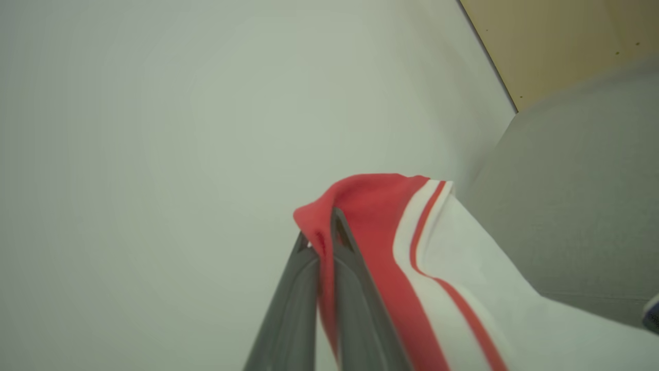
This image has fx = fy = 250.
Give me the depth of the spot at (262, 290). A rough figure will do.
The depth is 56 cm.
Give me the depth of the spot at (384, 69). A rough figure will do.
The depth is 87 cm.
Give me the depth of the spot at (57, 248). A rough figure will do.
The depth is 41 cm.
